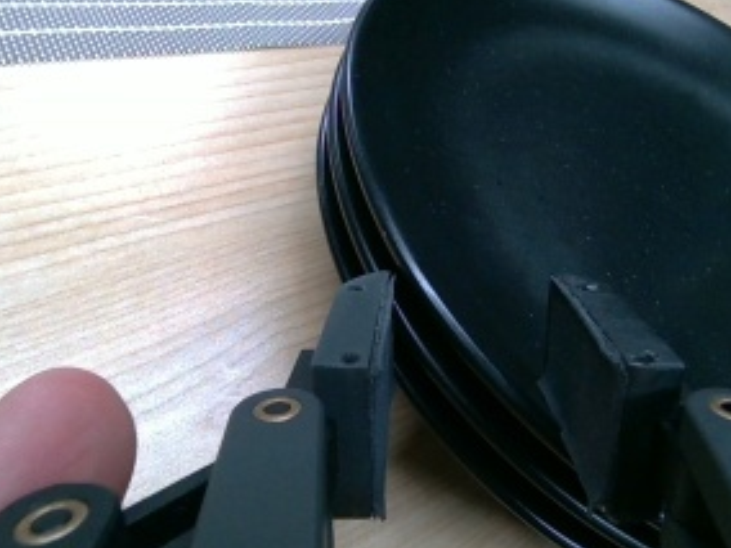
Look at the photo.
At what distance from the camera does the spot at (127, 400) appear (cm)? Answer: Looks like 12.5 centimetres.
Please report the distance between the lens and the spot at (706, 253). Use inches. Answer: About 7.0 inches from the camera.
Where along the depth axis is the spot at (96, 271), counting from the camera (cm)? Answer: It's about 13.9 centimetres away.
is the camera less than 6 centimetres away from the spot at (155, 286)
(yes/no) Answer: no
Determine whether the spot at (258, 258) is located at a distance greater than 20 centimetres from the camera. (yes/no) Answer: no
